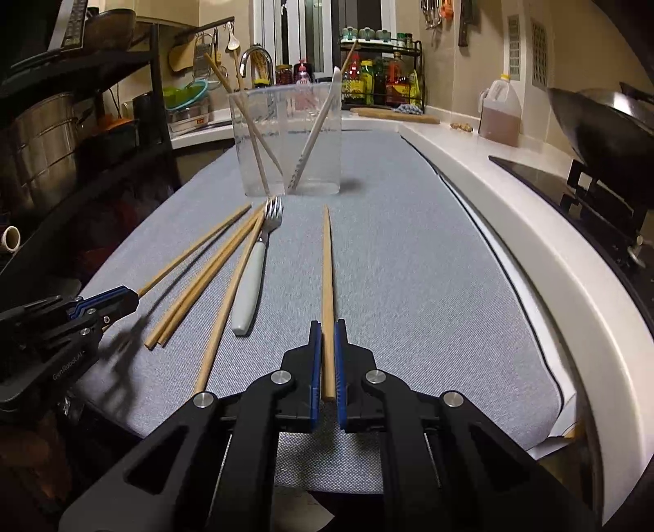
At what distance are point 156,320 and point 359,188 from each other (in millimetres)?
302

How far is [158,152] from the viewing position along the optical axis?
667 millimetres

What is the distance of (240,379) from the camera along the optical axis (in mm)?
136

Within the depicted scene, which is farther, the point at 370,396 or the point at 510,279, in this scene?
the point at 510,279

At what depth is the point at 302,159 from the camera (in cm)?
31.5

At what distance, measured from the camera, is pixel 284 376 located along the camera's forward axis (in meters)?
0.079

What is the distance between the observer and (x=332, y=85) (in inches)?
9.74

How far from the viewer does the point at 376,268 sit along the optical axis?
0.214 m

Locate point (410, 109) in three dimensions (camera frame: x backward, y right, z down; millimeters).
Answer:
(-774, 314, -596)

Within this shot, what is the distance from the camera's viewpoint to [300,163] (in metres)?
0.318

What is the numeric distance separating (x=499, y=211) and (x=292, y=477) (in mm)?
292

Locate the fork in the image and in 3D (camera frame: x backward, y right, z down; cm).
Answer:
[254,282], at (-19.2, -5.8, 1.2)

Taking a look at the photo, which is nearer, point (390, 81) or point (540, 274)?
point (540, 274)

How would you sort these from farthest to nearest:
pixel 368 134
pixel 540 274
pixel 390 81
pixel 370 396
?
pixel 390 81
pixel 368 134
pixel 540 274
pixel 370 396

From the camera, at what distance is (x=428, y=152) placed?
0.435 meters

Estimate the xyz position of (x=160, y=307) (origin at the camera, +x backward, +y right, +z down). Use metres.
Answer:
(-0.180, -0.143, 0.034)

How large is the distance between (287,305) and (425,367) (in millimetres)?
107

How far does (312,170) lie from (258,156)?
0.079 metres
